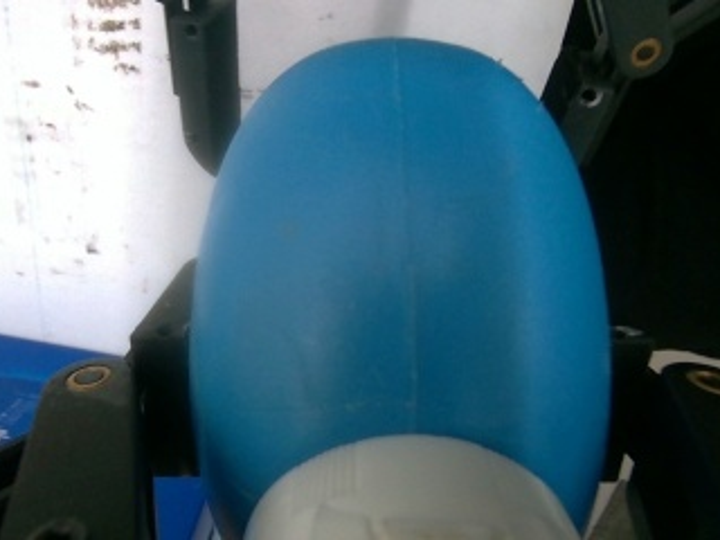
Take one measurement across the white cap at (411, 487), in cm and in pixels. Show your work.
Real size ~ 3.2 cm
Endpoints: (273, 487), (545, 487)
Size in the image = 545 - 273 = 272 px
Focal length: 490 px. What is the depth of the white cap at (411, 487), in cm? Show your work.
Depth = focal length * real size / size in the image = 490 * 3.2 / 272 = 5.8 cm
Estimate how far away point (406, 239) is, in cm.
6.5
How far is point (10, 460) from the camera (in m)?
0.072
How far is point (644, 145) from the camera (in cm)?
40.5
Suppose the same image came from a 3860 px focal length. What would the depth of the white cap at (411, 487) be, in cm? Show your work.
Depth = focal length * real size / size in the image = 3860 * 3.2 / 272 = 45.4 cm
